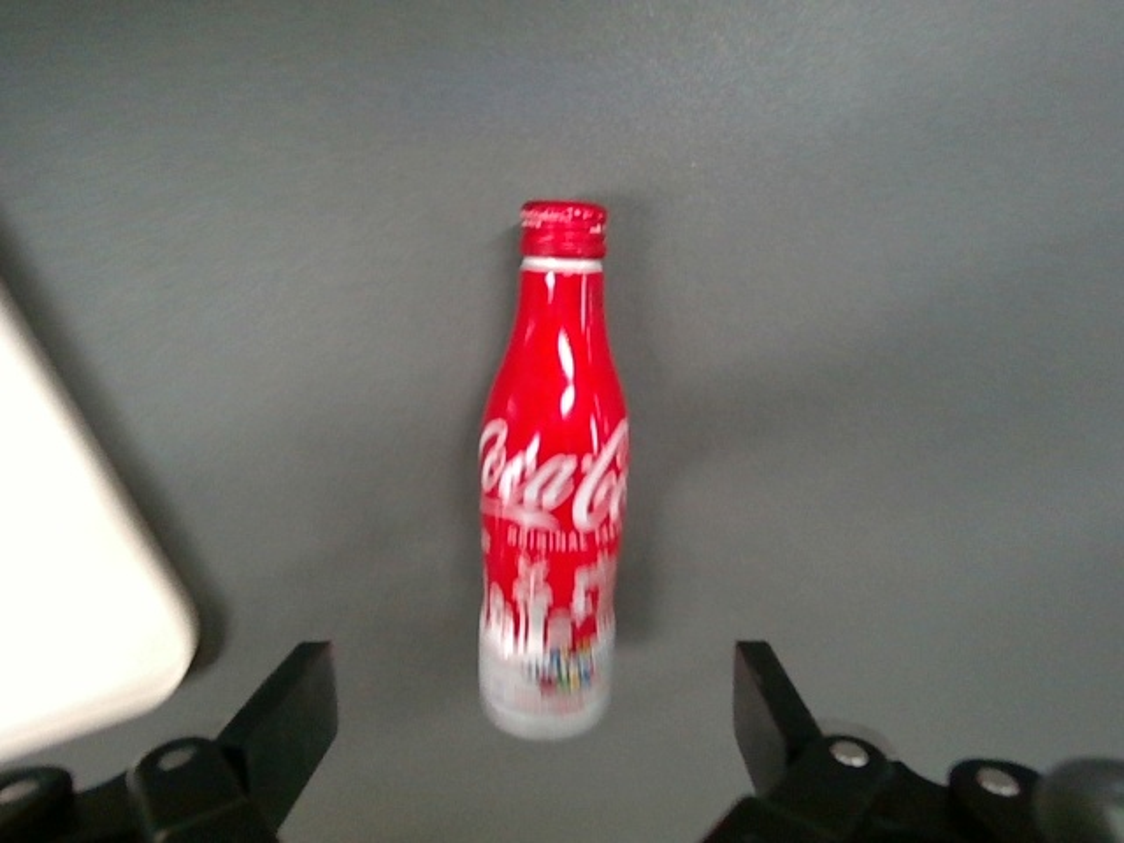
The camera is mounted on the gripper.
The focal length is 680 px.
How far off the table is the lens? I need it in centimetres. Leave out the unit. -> 25
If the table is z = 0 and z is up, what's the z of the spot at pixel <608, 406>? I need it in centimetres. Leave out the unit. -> 4
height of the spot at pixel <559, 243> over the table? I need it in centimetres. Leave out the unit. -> 4
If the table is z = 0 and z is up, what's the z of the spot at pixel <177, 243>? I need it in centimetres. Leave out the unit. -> 0
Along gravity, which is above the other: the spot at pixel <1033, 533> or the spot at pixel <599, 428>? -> spot at pixel <599, 428>
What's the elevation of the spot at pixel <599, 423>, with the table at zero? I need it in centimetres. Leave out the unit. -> 5
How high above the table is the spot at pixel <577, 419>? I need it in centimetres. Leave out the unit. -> 5
